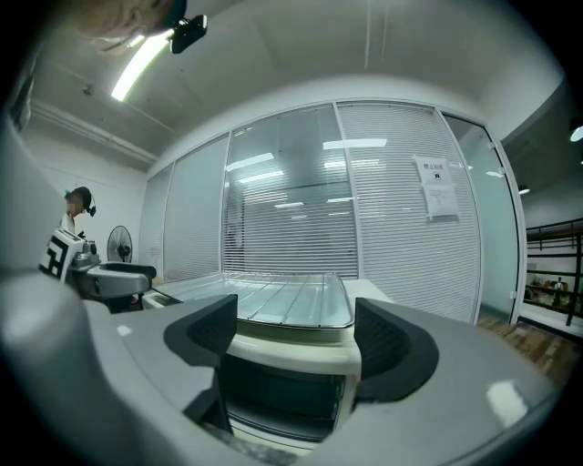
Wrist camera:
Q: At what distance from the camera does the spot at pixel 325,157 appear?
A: Estimated at 942 millimeters.
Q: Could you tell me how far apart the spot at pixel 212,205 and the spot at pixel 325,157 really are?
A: The distance is about 1080 millimeters.
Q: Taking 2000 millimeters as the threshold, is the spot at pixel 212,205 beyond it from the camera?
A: No
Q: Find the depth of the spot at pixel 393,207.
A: 777 millimeters.
